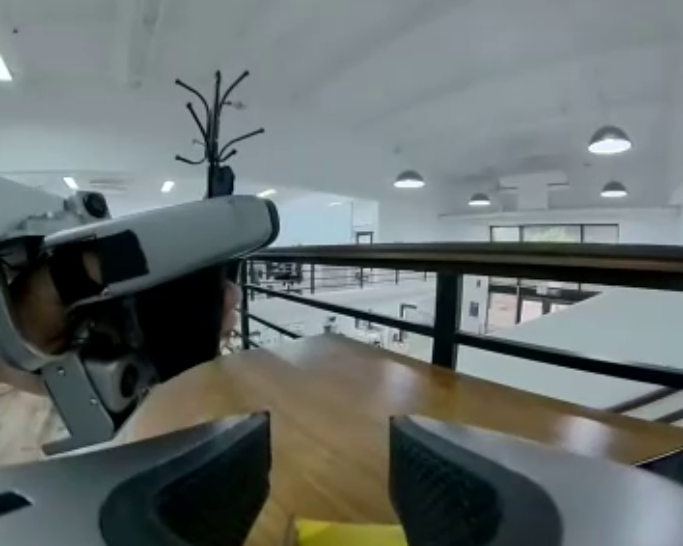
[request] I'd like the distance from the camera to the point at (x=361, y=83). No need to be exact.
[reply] 4.7 metres
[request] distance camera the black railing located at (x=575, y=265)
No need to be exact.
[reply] 0.5 metres
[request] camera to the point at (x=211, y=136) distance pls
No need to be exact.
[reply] 1.3 metres
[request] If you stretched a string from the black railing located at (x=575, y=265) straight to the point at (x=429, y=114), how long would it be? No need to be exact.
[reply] 6.3 metres
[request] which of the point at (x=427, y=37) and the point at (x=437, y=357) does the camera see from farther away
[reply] the point at (x=427, y=37)
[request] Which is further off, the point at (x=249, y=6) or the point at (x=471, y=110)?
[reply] the point at (x=471, y=110)
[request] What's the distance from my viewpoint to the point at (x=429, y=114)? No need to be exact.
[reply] 5.6 metres
